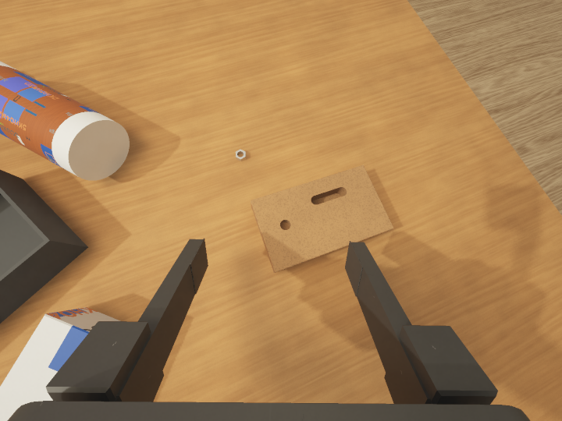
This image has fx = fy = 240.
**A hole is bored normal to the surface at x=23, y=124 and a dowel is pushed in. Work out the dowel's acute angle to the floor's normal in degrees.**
30 deg

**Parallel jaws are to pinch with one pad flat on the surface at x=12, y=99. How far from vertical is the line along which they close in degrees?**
3 deg

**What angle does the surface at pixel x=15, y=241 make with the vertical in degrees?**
90 deg

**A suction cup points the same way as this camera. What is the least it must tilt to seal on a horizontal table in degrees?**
16 deg

